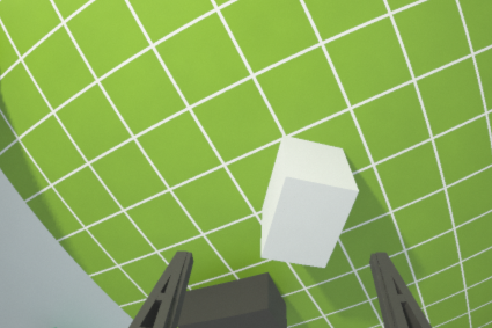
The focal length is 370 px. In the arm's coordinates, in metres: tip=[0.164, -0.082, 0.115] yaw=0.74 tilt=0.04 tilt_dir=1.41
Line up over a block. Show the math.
Block: pixel (306, 203)
Spot straight below the gripper: (276, 120)
Error right in the image ≈ 0.018 m
Error up in the image ≈ -0.033 m
Image right, in the arm's axes = (cos(yaw), sin(yaw)) = (cos(0.74), sin(0.74)) = (0.738, 0.674)
Image up, in the arm's axes = (-sin(yaw), cos(yaw)) = (-0.674, 0.738)
Move = error right · image right + error up · image up = 0.018 · (0.738, 0.674) + (-0.033) · (-0.674, 0.738) = (0.036, -0.012) m
Goal = tip + move = (0.164, -0.082) + (0.036, -0.012) = (0.200, -0.094) m
Distance to move = √(0.036² + (-0.012)²) = 0.038 m
Lined up to begin with (within 0.02 m)? 0.038 ≥ 0.02, so no
